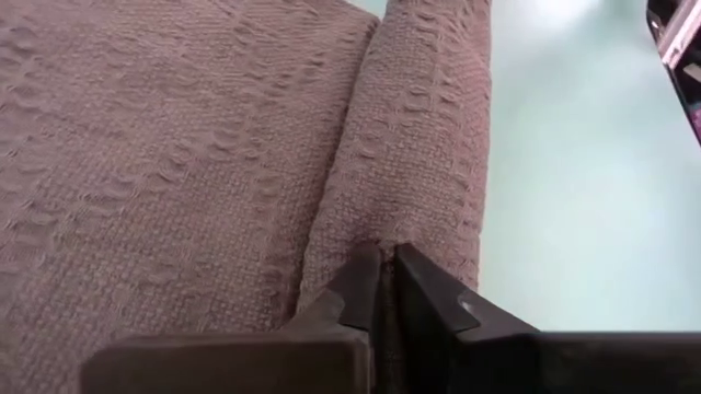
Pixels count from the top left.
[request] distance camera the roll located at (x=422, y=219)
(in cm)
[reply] 10.9
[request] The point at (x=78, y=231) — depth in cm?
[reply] 12.2
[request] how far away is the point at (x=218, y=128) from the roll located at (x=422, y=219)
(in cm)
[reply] 9.7
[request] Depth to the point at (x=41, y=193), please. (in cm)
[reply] 12.4
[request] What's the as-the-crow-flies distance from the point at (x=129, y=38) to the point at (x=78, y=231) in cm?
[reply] 9.1
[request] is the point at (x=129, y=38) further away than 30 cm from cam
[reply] No.
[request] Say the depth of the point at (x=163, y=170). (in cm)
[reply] 13.7
